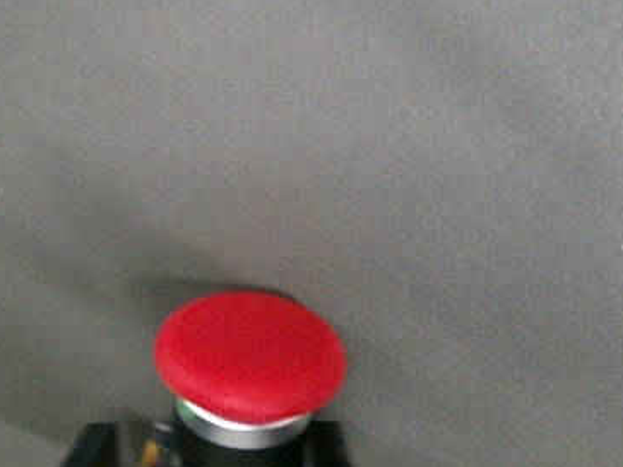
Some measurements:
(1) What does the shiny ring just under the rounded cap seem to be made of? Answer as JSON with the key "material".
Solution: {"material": "metal"}
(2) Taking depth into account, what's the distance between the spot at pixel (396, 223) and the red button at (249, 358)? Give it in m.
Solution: 0.043m
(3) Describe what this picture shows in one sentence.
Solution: A round red push button with a silver collar and dark parts below it is seen near the bottom of the view, against a plain grey surface.
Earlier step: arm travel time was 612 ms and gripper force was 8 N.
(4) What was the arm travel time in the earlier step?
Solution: 612 ms
